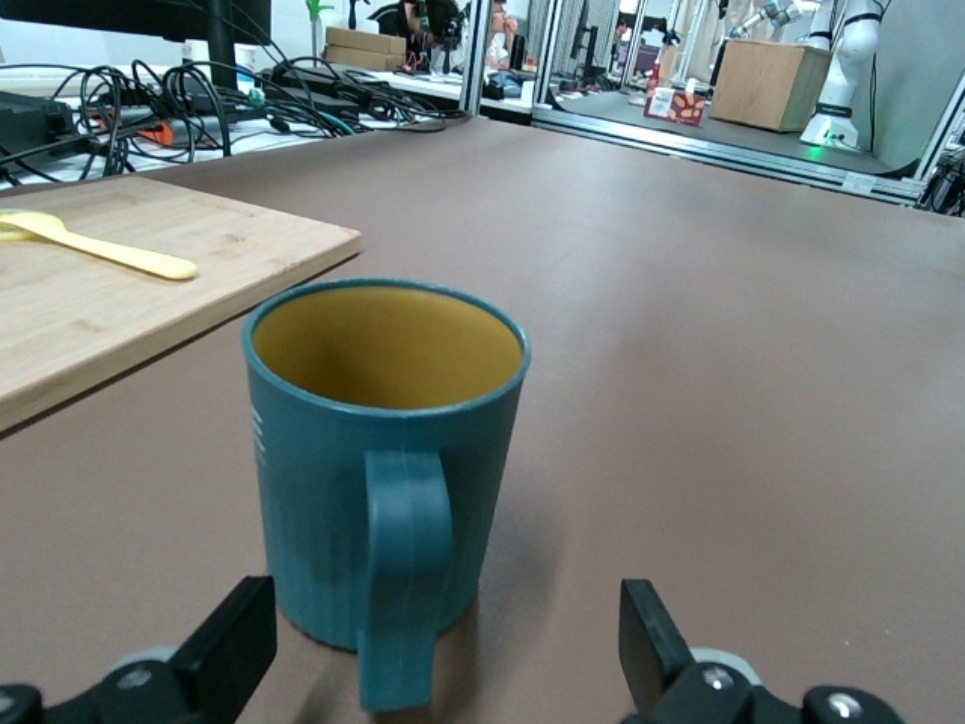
Q: Which way should I push the fork near column 100, row 246 to get it farther from the cup near column 385, row 477: right or left, from the camera's view?
A: left
Q: Which way should a virtual pan shift the view, left or right, so that the fork near column 100, row 246 drifts toward the centre?
A: left
Q: If the photo were flipped vertically, which side would the cutting board near column 136, row 296 be on, left or right?
A: left
Q: Suppose a radar at the camera lens pinged once. Would the echo off the fork near column 100, row 246 arrive after the echo off the cup near column 385, row 477?
A: yes
Q: Would the lens need a longer focus distance for the cup near column 385, row 477 than for the fork near column 100, row 246?
A: no
Q: In pixel coordinates with the origin at the top-left and y increasing downward, which has the larger y value: the fork near column 100, row 246 or the cup near column 385, row 477?
A: the cup
